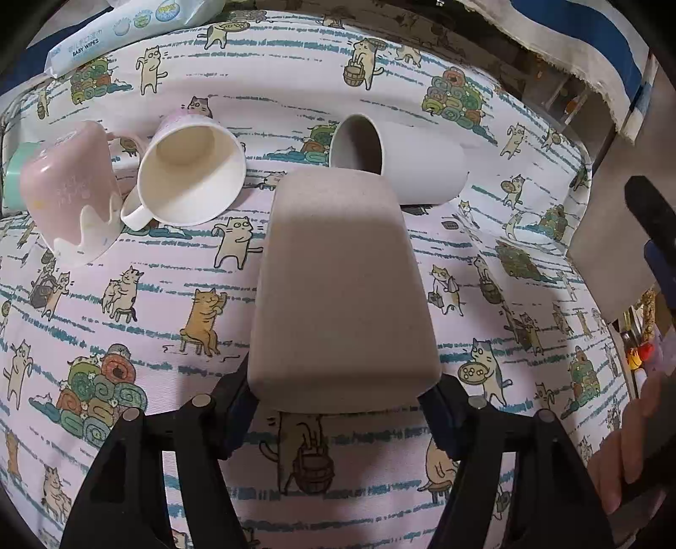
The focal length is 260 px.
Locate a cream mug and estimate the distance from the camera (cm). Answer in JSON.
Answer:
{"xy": [189, 177], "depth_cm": 19.4}

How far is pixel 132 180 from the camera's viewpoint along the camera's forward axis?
17.9 cm

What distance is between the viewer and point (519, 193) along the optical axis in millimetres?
285

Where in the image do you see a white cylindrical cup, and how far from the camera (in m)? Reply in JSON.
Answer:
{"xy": [405, 160], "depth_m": 0.173}

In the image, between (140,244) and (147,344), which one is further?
(140,244)

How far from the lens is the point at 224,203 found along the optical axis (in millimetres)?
181

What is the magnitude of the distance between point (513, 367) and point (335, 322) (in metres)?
0.158

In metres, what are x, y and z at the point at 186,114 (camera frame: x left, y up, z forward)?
(0.126, 0.141, 0.157)

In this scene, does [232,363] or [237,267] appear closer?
[232,363]

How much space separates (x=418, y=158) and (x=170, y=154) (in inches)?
8.48

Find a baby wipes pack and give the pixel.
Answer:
[127,29]

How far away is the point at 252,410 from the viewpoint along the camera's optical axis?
83mm

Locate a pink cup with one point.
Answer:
(67, 193)

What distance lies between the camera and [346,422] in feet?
0.380

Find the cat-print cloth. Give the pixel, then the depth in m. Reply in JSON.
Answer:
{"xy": [127, 295], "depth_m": 0.128}

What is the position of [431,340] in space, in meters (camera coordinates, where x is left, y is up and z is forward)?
(-0.030, -0.019, 0.078)

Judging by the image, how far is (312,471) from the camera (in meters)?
0.098

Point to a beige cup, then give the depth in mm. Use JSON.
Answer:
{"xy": [341, 286], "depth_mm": 84}

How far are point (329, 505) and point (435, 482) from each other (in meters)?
0.057

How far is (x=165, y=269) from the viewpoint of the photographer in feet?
0.481

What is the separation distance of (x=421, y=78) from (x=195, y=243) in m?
0.243

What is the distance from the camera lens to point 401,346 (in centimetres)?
7.5

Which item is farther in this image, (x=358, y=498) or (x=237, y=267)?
(x=237, y=267)
